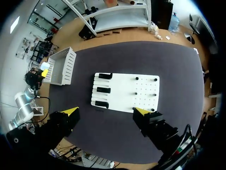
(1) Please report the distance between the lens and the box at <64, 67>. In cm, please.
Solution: I'd say 35.9 centimetres.
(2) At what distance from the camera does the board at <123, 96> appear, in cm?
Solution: Around 30.1 centimetres.
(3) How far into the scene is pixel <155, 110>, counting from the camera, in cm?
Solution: Somewhere near 24.4 centimetres.
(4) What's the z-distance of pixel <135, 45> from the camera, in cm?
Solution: The camera is 32.5 centimetres from pixel <135, 45>.
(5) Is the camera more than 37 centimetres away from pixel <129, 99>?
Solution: Nope
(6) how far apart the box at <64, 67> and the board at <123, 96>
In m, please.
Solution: They're about 0.345 metres apart.
